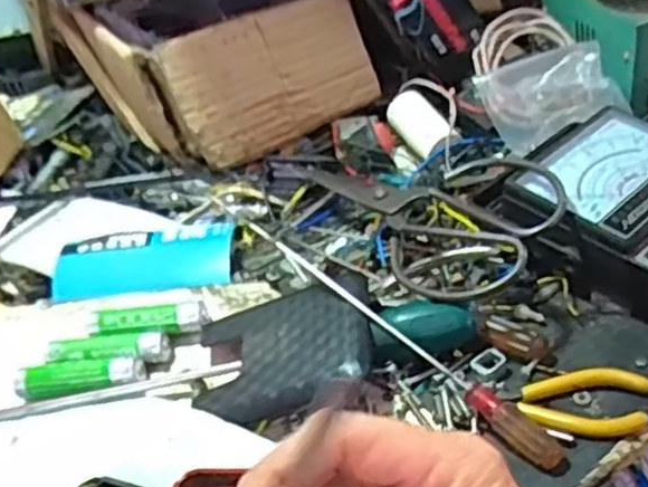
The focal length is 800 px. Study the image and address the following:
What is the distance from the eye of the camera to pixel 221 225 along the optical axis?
0.540 m

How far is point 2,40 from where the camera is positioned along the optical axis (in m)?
0.779

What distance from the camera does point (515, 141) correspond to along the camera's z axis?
0.556 meters

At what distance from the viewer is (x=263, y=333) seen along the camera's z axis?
17.87 inches

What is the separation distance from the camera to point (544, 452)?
0.364 metres

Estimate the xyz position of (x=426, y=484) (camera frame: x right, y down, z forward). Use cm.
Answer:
(3.2, 7.7, 24.8)

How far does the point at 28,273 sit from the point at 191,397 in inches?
6.92

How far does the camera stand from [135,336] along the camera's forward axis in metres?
0.481

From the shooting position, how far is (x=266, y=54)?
0.584 m

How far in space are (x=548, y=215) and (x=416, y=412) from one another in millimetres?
132

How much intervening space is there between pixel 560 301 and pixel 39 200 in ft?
1.224

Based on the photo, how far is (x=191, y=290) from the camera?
0.509 m

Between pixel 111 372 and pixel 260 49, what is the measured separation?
24.2cm

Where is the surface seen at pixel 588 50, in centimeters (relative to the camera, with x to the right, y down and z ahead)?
(18.1, -13.2, 54.3)

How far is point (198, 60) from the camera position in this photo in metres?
0.571

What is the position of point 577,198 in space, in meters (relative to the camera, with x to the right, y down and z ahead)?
(0.146, -0.027, 0.451)

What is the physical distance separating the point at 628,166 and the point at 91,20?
15.53 inches
